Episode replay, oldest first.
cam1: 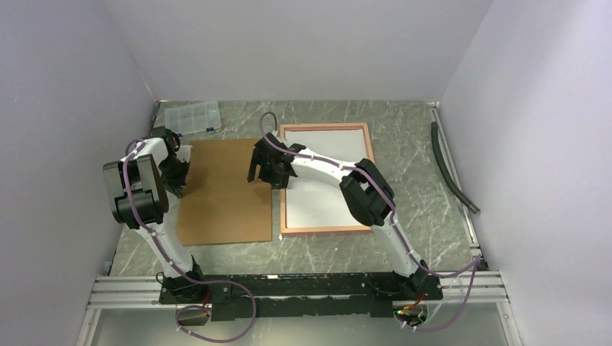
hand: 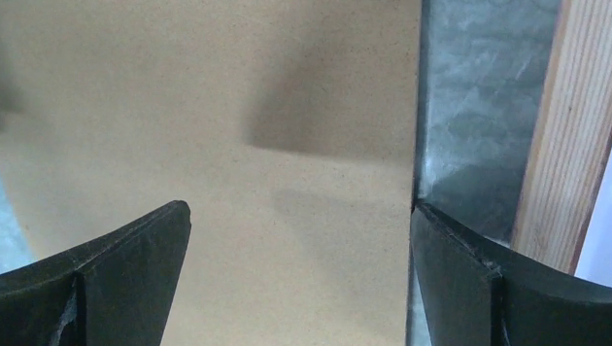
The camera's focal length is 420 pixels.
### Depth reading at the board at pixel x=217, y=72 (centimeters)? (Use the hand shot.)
16.5

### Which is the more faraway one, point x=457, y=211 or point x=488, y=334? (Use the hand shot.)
point x=457, y=211

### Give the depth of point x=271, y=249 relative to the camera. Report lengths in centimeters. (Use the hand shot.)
20.1

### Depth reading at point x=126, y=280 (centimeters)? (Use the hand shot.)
10.1

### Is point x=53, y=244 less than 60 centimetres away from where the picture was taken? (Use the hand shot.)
yes

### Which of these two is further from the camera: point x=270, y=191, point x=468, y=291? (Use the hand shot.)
point x=270, y=191

